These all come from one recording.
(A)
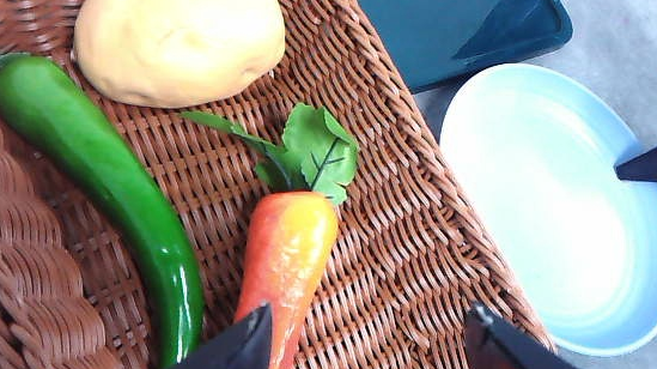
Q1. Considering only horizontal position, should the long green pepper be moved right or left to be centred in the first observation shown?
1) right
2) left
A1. 1)

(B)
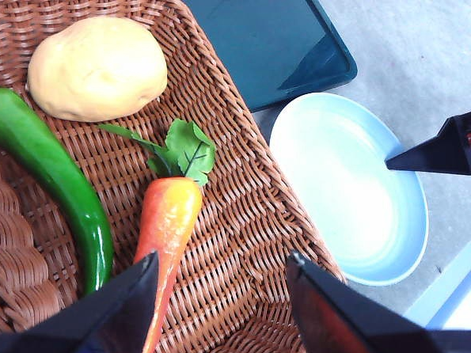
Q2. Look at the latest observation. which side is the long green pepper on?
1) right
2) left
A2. 2)

